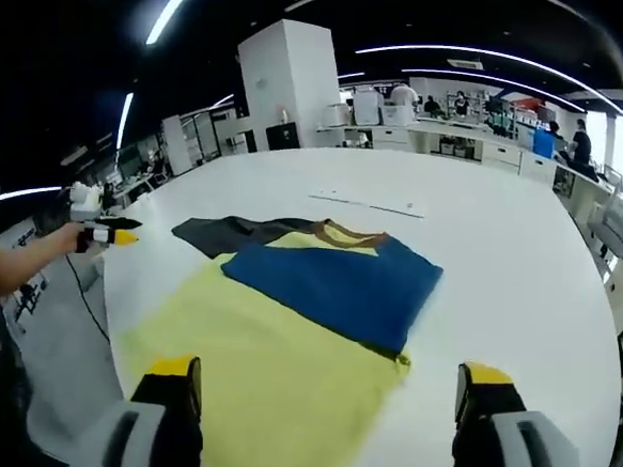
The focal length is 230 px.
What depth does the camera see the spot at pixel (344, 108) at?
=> ~2.39 meters
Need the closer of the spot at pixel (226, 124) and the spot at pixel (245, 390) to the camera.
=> The spot at pixel (245, 390)
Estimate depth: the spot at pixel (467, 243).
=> ~0.32 meters
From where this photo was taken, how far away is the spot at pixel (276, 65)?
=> ~2.31 meters
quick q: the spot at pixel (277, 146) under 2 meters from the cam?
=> No
